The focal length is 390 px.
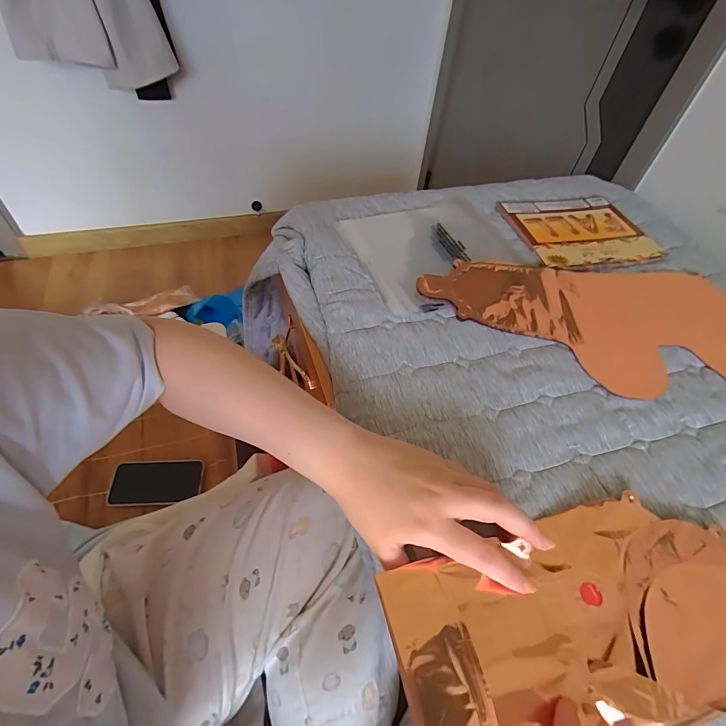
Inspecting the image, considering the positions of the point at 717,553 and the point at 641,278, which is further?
the point at 641,278

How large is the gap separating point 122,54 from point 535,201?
3.373 ft

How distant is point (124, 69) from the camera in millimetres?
968

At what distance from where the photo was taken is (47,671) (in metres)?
0.237

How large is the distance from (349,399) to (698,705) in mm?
326

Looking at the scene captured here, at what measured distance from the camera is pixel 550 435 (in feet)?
1.225

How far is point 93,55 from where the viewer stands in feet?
3.072

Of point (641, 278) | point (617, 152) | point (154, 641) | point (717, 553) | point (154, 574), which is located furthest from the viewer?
point (617, 152)

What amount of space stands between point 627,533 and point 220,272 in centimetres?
168.2

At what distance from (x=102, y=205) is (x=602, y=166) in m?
1.672

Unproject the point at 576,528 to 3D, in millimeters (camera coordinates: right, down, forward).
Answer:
(171, 132, 313)

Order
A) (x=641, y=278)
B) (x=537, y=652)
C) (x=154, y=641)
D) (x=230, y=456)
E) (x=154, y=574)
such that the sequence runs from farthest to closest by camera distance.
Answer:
(x=230, y=456), (x=641, y=278), (x=154, y=574), (x=154, y=641), (x=537, y=652)

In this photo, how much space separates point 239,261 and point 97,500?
124.4cm

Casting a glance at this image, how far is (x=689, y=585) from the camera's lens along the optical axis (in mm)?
292

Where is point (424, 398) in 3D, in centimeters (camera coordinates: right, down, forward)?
(6.1, 3.5, 38.6)

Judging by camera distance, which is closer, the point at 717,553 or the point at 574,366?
the point at 717,553

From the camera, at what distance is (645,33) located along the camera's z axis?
800 mm

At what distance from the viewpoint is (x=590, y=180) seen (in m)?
0.680

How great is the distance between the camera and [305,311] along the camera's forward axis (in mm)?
480

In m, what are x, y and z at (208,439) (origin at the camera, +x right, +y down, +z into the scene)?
(-0.273, 0.135, 0.689)

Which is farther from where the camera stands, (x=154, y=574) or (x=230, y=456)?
(x=230, y=456)

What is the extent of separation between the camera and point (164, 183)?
150.9 cm

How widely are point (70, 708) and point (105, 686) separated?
0.134ft
